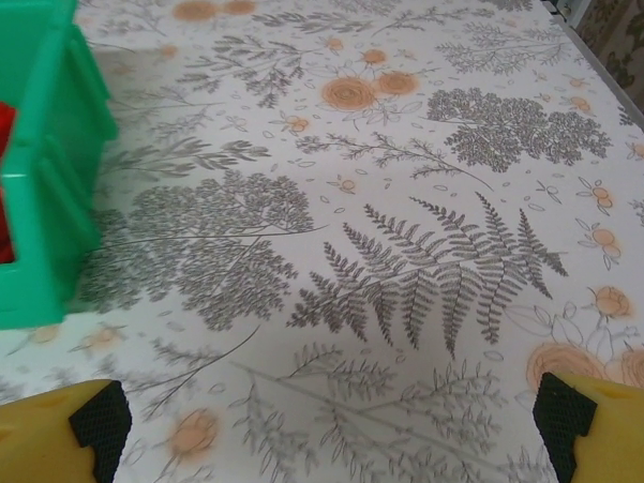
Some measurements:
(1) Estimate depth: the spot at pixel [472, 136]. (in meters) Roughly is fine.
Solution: Roughly 0.29m
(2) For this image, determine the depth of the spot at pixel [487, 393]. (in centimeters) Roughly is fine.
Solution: Roughly 19cm
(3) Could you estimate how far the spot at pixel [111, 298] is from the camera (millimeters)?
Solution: Roughly 217mm
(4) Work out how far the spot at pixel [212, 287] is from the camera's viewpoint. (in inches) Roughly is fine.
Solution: Roughly 9in
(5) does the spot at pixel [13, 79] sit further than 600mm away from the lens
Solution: No
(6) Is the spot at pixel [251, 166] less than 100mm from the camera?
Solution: No
